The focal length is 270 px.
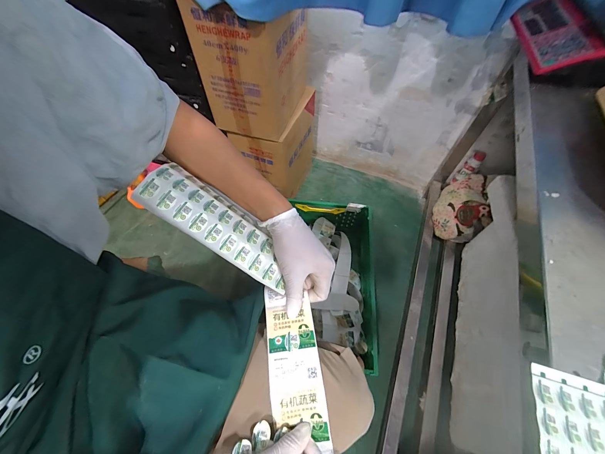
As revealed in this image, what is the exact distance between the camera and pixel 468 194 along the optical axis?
1063mm

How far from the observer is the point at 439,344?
967mm

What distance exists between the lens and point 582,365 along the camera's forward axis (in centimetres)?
30.1

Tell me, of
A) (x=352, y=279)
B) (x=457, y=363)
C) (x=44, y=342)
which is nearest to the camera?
(x=44, y=342)

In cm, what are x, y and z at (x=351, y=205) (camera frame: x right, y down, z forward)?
(19.8, -8.8, 108.4)

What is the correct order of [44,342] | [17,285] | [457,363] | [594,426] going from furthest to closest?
1. [457,363]
2. [594,426]
3. [44,342]
4. [17,285]

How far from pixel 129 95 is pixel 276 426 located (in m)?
0.357

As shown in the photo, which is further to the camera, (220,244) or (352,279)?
(352,279)

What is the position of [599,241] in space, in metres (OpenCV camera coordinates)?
(0.449, 0.022, 0.404)

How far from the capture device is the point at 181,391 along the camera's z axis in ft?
0.922

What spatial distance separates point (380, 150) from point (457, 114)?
35.9cm

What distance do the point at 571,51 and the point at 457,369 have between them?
853 mm

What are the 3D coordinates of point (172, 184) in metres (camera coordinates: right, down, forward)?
(-0.148, -0.049, 0.306)

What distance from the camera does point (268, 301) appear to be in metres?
0.351

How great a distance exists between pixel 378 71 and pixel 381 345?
106.3 centimetres

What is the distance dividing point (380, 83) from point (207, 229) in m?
1.047

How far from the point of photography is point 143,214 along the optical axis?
4.050 ft

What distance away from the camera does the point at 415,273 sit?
1184mm

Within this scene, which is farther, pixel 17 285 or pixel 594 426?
pixel 594 426

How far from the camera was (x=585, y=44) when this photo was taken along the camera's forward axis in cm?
54.8

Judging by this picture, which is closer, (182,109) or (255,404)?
(255,404)

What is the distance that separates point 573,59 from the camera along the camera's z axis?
1.795ft

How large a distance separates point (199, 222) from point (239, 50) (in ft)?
1.884
